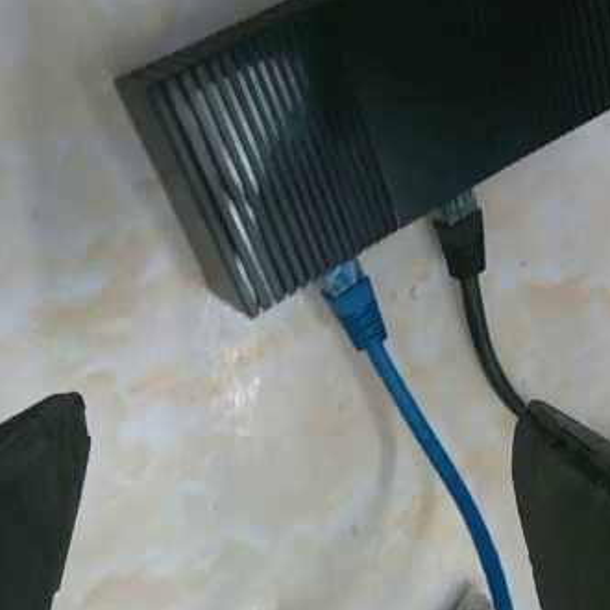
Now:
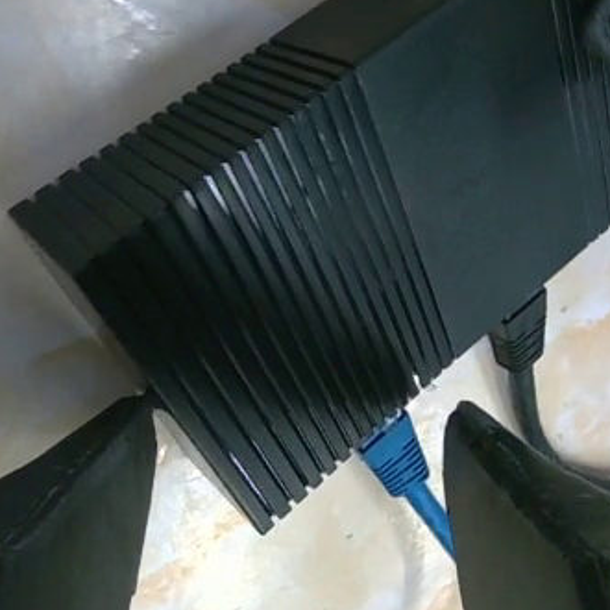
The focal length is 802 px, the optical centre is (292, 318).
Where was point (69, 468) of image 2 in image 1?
on the gripper
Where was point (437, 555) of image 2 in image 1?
[414, 456]
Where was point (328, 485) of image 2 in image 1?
[325, 354]
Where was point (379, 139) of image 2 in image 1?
[363, 57]
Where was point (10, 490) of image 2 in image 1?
on the gripper
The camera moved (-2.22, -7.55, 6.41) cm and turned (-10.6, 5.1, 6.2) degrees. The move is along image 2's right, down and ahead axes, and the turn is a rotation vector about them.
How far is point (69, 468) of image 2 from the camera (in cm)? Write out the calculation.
In image 1: it moves with the camera, so can't triangulate
Estimated depth ≈ 10.6 cm
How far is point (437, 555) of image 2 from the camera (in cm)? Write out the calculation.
In image 1: (414, 456)
Lens distortion: small
With the camera's turn undone = (414, 456) rotated by (10.6, -5.1, -6.2) degrees = (346, 296)
Disparity in y = 296 - 555 = -259 px
Pixels from centre = 296 - 318 = -22 px
Depth = (focal length · move down - pixels from centre · move ahead) / disparity = (802 · (-7.55) - (-22) · 6.41) / (-259) = (-6055.1 - (-141.02)) / (-259) = -5914.08 / (-259) = 22.8 cm
